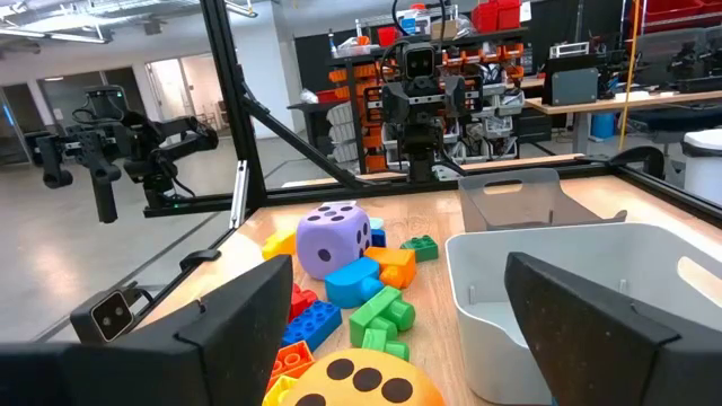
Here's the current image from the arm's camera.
Q: Which way is the purple dotted cube at x=334, y=227 from the gripper, left or right?
A. left B. right
A: A
Q: What's the depth of the blue brick at x=314, y=325 in this frame?
A. 36 centimeters B. 9 centimeters C. 15 centimeters D. 23 centimeters
A: A
Q: I need to point straight at the blue brick at x=314, y=325. How much left/right, how much up/down?
A. right 6 centimeters; down 18 centimeters B. left 6 centimeters; up 18 centimeters C. right 6 centimeters; up 18 centimeters D. left 6 centimeters; down 18 centimeters
A: D
Q: Ignoring left-right and up-down, how far ahead of the fingers along the gripper's axis is the orange dotted cube at x=397, y=259?
A. 29 centimeters B. 44 centimeters
A: A
Q: Say the depth of the purple dotted cube at x=334, y=227.
A. 22 centimeters B. 44 centimeters C. 11 centimeters D. 5 centimeters
A: B
